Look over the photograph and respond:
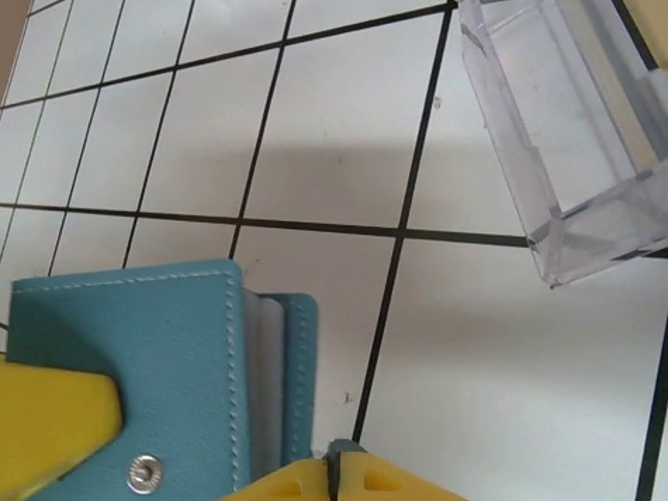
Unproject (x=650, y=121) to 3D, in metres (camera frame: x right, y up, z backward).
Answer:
(0.084, 0.034, -0.150)

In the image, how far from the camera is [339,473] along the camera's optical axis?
3.16 inches

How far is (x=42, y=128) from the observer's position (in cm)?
48.2

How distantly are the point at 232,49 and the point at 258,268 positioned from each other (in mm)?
141

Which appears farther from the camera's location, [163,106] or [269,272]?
[163,106]

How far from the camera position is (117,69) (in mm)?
421

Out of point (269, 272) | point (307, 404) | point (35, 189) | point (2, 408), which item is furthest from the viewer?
point (35, 189)

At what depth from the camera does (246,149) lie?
0.990 feet

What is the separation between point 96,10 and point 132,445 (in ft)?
1.46

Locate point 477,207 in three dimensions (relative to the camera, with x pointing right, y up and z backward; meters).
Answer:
(0.054, 0.016, -0.210)

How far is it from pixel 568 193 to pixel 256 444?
131 mm

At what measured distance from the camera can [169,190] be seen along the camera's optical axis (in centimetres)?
33.8

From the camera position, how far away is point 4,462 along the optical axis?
0.382 ft

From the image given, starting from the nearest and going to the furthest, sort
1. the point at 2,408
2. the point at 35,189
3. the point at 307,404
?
the point at 2,408 < the point at 307,404 < the point at 35,189

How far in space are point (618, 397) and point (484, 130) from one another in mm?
108

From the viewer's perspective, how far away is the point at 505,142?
0.687 ft

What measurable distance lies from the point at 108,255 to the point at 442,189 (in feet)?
0.79

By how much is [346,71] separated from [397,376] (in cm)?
14.7

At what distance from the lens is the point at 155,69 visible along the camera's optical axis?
0.39 metres

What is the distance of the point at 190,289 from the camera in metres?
0.14

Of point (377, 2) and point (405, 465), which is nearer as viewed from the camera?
point (405, 465)

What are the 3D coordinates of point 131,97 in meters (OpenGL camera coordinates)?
(-0.144, 0.108, -0.396)

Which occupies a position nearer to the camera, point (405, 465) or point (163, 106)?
point (405, 465)
